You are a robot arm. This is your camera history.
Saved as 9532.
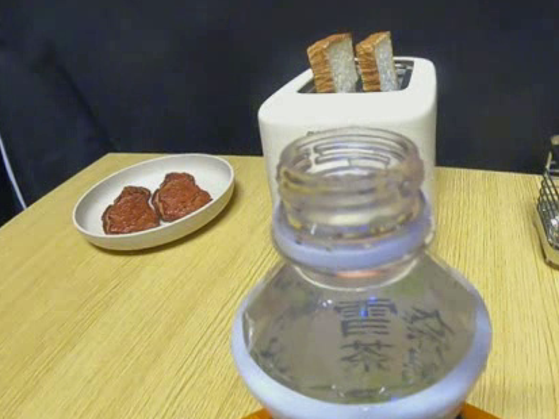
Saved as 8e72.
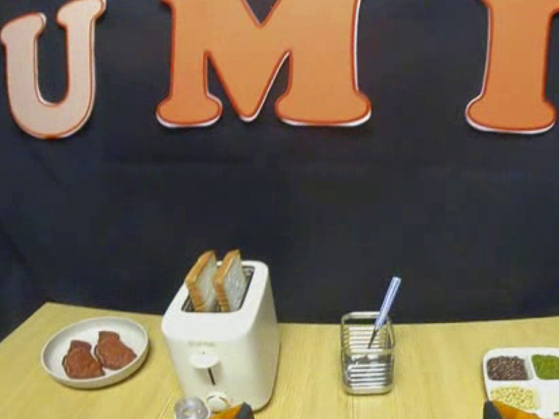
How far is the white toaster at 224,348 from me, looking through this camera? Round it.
19 inches.

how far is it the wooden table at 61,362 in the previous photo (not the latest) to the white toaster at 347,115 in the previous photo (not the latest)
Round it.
12 inches.

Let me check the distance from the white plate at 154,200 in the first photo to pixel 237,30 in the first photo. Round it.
12 inches.

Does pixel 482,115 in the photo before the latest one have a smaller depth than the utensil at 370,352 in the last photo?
Yes.

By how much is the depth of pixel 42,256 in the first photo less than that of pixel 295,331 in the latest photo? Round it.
11 inches.

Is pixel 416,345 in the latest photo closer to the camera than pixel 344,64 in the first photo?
No.

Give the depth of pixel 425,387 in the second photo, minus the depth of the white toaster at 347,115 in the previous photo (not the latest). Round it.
12 inches.

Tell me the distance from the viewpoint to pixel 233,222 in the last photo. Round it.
30 inches.

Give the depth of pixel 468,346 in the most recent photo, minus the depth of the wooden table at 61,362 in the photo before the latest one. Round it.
13 inches.

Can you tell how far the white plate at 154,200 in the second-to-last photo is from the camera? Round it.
20 inches.

